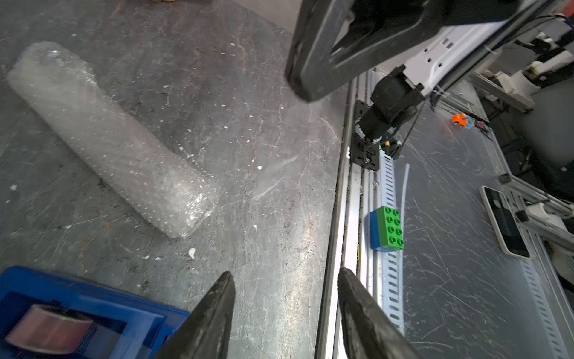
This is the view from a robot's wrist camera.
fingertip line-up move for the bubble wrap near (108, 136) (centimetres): 21 left, 2 up
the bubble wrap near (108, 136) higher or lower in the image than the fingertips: higher
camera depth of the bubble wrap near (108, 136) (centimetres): 24
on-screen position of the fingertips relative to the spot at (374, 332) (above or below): above
